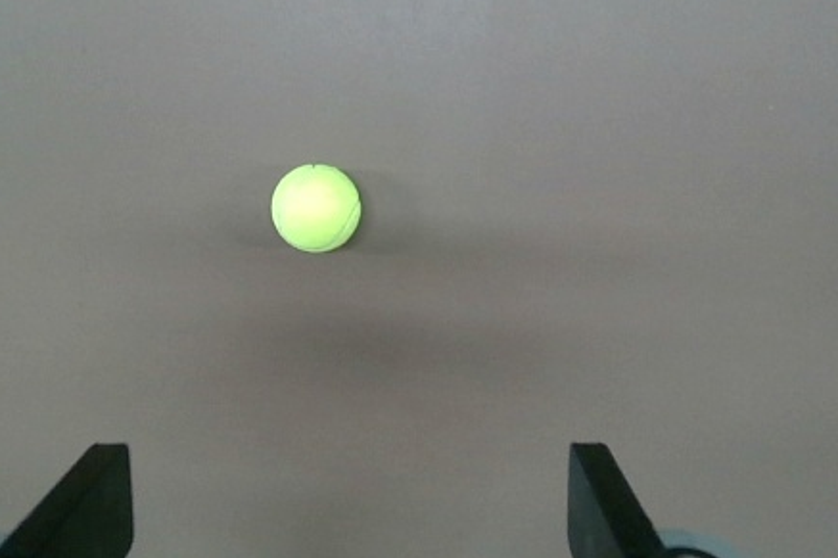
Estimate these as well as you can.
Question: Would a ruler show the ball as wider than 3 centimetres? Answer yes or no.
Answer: Yes.

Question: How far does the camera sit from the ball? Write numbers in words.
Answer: Fifty-three centimetres.

